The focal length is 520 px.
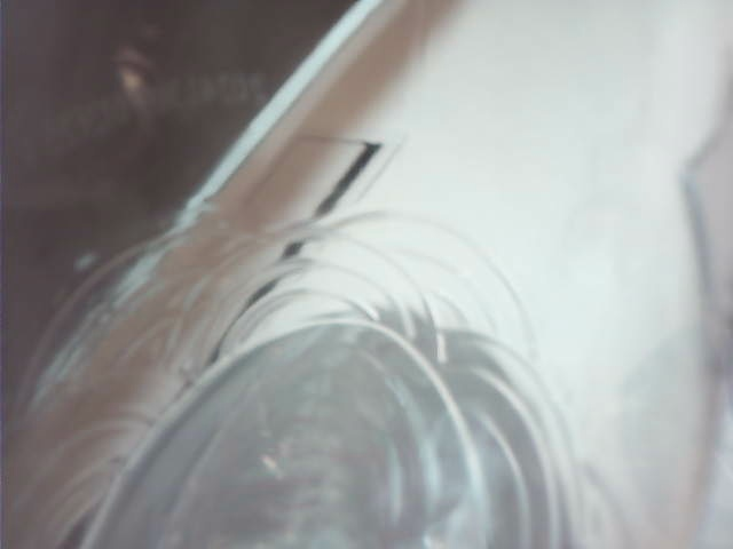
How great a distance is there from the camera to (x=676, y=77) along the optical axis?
257 mm

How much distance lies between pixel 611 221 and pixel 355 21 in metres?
0.35

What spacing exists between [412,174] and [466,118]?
49mm

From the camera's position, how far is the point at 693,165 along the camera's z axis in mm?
222

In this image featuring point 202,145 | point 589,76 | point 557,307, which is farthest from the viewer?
point 202,145

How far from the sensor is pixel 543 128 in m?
0.28

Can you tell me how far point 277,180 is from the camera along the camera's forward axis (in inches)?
15.25

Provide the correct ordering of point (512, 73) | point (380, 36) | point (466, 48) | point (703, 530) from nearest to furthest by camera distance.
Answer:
point (703, 530)
point (512, 73)
point (466, 48)
point (380, 36)

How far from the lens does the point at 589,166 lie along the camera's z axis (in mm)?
249

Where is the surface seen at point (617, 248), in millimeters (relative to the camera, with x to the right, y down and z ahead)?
(100, -11, 215)

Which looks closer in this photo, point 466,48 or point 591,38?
point 591,38

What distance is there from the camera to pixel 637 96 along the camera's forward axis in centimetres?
26.1

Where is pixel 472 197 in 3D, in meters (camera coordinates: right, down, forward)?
(0.051, -0.042, 0.276)

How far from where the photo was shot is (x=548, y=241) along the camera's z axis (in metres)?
0.23

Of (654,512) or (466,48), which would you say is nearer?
(654,512)

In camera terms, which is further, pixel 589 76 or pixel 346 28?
pixel 346 28

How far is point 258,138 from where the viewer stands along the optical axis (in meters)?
0.44

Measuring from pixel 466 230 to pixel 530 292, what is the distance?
55mm

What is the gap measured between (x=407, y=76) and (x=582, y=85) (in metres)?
0.14

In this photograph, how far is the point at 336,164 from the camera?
0.36m

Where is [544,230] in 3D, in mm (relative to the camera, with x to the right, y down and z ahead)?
(77, -21, 240)

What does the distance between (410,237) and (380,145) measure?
98 millimetres
